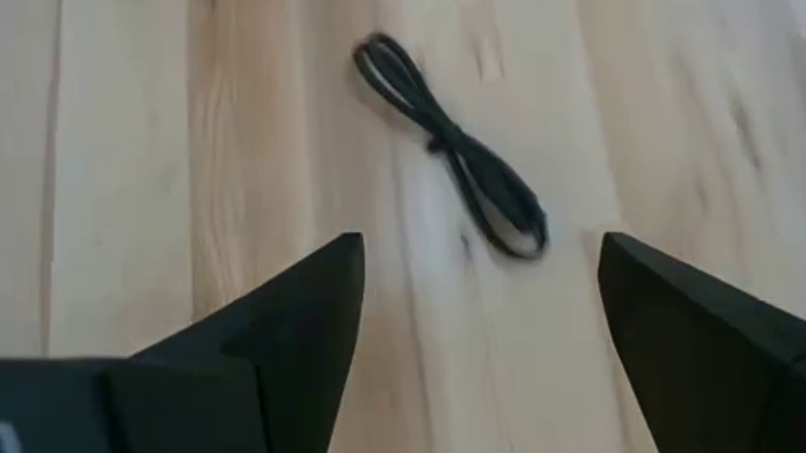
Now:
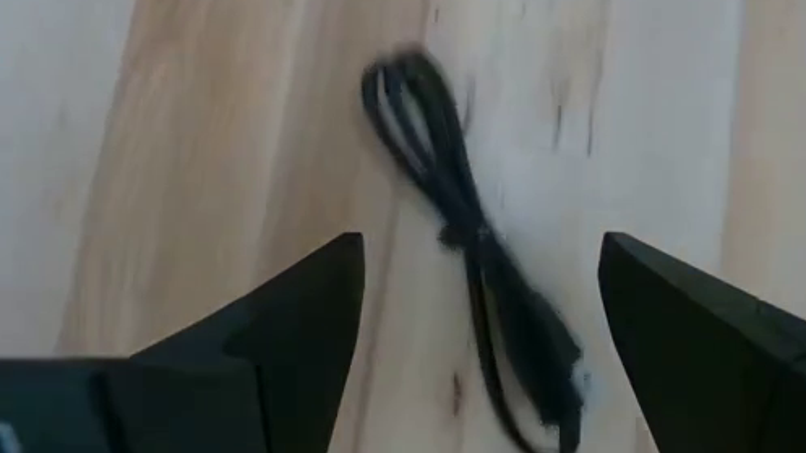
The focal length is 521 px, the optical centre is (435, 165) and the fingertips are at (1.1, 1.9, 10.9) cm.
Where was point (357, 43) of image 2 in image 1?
[341, 38]
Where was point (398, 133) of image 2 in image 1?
[386, 85]
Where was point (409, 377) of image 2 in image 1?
[432, 244]
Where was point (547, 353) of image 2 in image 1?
[518, 191]
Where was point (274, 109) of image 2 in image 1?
[299, 91]
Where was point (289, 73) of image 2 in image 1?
[302, 66]
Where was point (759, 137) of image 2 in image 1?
[605, 51]
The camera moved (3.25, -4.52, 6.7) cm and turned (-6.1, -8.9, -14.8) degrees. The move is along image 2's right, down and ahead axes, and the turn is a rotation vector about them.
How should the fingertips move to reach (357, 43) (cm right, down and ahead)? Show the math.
In image 1: (341, 38)
Lens distortion: small
Without the rotation = (341, 38) rotated by (6.1, 8.9, 14.8) degrees = (464, -30)
Shift in x = 464 - 357 = 107 px
Pixels from centre = 464 - 435 = 29 px
Depth = (focal length * move right - pixels from centre * move ahead) / shift = (521 * 3.25 - 29 * 6.7) / 107 = (1693.25 - 194.3) / 107 = 1498.95 / 107 = 14.0 cm
Right of the camera = (x - centre x) * depth / focal length = (357 - 435) * 14.0 / 521 = -2.1 cm
Down from the camera = (y - centre y) * depth / focal length = (43 - 165) * 14.0 / 521 = -3.3 cm
From the fingertips = (right, down, depth) - fingertips = (-2.1, -3.3, 14.0) - (1.1, 1.9, 10.9) = (-3.2, -5.2, 3.1) cm
If I closed now, would that point be between the fingertips? no
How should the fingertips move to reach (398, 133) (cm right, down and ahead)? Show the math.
In image 1: (386, 85)
Lens distortion: small
Without the rotation = (386, 85) rotated by (6.1, 8.9, 14.8) degrees = (496, 28)
Shift in y = 28 - 133 = -105 px
Pixels from centre = 28 - 165 = -137 px
Depth = (focal length * move down - pixels from centre * move ahead) / shift = (521 * (-4.52) - (-137) * 6.7) / (-105) = (-2354.92 - (-917.9)) / (-105) = -1437.02 / (-105) = 13.7 cm
Right of the camera = (x - centre x) * depth / focal length = (398 - 435) * 13.7 / 521 = -1.0 cm
Down from the camera = (y - centre y) * depth / focal length = (133 - 165) * 13.7 / 521 = -0.8 cm
From the fingertips = (right, down, depth) - fingertips = (-1.0, -0.8, 13.7) - (1.1, 1.9, 10.9) = (-2.1, -2.7, 2.8) cm
If I closed now, would that point be between the fingertips? no
